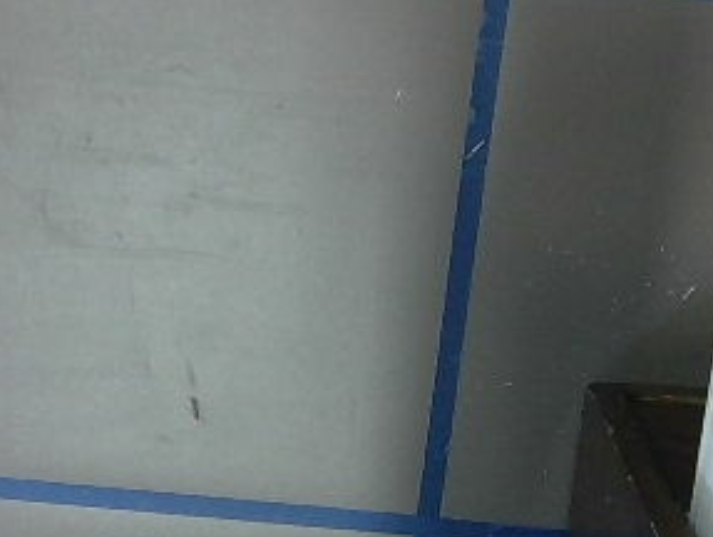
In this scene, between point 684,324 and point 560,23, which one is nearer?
point 560,23

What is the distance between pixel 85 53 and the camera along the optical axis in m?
0.450

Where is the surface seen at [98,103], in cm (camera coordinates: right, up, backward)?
(-9.9, 6.4, -45.4)

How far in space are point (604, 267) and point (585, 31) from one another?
0.309 ft

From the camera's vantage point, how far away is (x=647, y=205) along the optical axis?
0.457 meters

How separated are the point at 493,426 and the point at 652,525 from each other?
13.1 centimetres

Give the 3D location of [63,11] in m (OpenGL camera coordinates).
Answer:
(-0.110, 0.097, -0.446)

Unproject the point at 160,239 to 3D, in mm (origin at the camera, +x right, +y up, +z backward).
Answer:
(-78, 11, -468)

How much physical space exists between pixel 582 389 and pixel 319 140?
5.86 inches

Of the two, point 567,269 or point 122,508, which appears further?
point 122,508

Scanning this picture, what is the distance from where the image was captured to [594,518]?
0.441 metres

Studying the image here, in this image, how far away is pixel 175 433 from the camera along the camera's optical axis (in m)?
0.488

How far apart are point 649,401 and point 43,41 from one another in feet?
0.899

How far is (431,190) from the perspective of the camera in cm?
45.8

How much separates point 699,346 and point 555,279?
2.63 inches

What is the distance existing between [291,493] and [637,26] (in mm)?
237

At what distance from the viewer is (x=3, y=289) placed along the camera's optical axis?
1.559ft

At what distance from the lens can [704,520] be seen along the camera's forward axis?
13.63 inches

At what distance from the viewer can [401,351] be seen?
1.561 ft

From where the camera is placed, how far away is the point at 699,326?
46.9 cm
